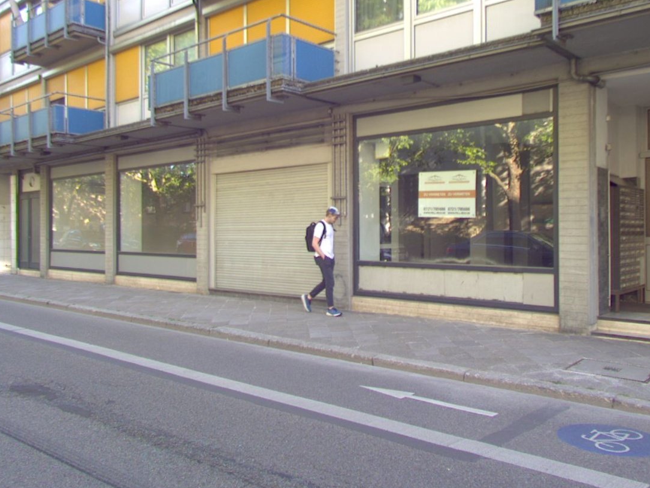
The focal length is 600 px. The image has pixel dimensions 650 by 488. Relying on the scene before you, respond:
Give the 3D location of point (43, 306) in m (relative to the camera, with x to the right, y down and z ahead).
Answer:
(-6.17, 1.32, 13.12)

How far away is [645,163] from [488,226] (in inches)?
200

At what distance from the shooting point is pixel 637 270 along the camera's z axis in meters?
9.65

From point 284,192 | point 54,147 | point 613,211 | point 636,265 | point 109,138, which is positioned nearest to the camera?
point 613,211

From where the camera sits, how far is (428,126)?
9.41m

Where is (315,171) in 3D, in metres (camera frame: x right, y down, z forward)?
(-0.18, -1.31, 11.05)

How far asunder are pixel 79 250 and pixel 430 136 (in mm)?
13492

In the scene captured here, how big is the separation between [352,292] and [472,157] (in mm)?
5881

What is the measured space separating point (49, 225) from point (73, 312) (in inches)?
288

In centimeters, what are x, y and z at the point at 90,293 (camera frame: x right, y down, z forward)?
(-567, 115, 1448)

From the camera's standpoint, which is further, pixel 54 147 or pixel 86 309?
pixel 54 147

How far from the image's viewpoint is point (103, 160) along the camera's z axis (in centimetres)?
1585

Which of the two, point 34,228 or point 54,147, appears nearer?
point 54,147

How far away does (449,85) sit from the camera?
29.7 feet

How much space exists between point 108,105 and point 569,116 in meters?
12.0

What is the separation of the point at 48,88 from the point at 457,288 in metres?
14.9

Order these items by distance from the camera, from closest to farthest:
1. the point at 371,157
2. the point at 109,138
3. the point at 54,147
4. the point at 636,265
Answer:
the point at 636,265
the point at 371,157
the point at 109,138
the point at 54,147

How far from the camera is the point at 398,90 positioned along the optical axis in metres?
9.49

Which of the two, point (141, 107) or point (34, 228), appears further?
point (34, 228)

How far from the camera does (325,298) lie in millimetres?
9938

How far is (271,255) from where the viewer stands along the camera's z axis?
466 inches

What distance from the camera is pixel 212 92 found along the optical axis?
1059 cm

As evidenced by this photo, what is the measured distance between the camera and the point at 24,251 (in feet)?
64.0
